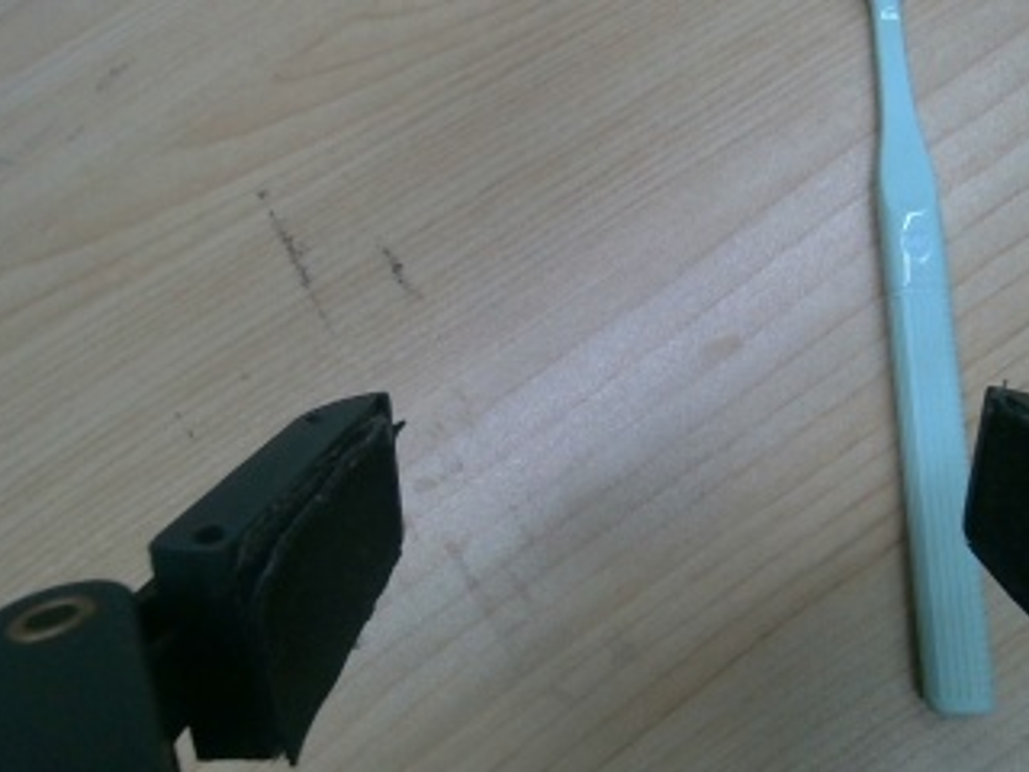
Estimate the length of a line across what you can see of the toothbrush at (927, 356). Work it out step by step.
Real size ~ 1.3 cm
Opposite edges: (893, 360), (957, 354)
Apparent size = sqrt((957 - 893)**2 + (360 - 354)**2) = 64 px
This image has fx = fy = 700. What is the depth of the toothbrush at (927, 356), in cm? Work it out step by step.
Depth = focal length * real size / apparent size = 700 * 1.3 / 64 = 14.2 cm
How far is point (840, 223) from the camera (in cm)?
15.7
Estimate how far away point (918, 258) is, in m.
0.15
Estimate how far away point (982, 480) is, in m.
0.09
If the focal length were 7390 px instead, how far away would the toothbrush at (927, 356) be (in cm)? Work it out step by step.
Depth = focal length * real size / apparent size = 7390 * 1.3 / 64 = 150.1 cm
